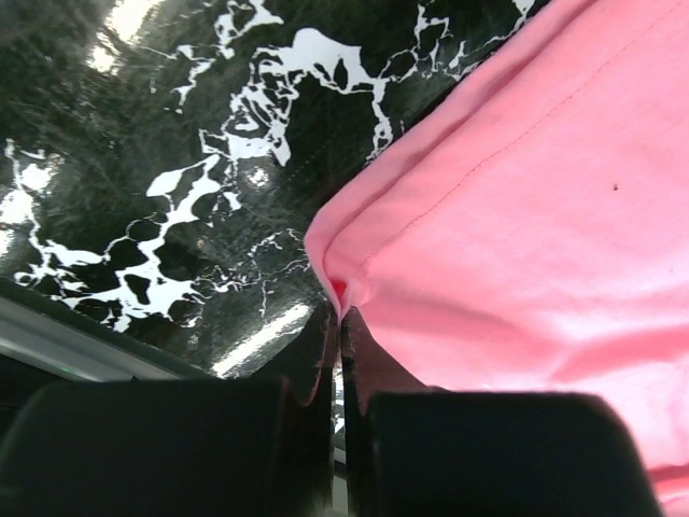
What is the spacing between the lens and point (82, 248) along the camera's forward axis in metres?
0.158

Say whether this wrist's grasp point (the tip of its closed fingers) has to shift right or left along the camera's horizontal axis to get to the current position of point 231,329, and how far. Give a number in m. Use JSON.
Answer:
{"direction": "left", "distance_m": 0.050}

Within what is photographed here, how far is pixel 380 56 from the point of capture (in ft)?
0.387

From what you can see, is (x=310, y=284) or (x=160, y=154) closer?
(x=160, y=154)

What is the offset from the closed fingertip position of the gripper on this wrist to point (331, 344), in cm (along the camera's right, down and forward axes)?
(-0.2, 0.1, -4.4)

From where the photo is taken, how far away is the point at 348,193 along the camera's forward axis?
0.476 ft

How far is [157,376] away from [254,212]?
119 millimetres

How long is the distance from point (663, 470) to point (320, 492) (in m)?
0.338

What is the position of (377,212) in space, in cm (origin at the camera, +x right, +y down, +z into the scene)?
(1.1, -1.8, 14.9)

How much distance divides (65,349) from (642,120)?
0.826 feet

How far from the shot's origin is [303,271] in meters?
0.170

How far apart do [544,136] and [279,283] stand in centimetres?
11.1

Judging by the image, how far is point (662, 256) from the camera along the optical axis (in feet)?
0.542

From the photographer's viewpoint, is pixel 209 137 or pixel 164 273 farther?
pixel 164 273

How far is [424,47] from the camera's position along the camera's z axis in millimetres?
117

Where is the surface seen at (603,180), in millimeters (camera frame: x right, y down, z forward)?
(89, -28, 143)

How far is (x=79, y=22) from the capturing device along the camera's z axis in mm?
110

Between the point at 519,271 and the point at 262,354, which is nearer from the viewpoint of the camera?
the point at 519,271

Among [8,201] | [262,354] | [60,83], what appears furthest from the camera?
[262,354]

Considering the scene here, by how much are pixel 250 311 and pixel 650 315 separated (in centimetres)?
18.0

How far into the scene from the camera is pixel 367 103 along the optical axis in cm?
12.7

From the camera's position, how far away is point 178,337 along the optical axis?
0.194 meters

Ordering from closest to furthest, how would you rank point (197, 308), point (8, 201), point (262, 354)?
point (8, 201), point (197, 308), point (262, 354)

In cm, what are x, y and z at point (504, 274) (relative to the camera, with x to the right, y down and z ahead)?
(6.4, 0.5, 17.0)

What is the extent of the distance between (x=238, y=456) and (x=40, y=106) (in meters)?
0.138

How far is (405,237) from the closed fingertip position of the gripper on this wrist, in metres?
0.038

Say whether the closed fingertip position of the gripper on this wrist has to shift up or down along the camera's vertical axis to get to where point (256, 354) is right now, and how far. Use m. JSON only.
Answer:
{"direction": "down", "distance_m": 0.026}
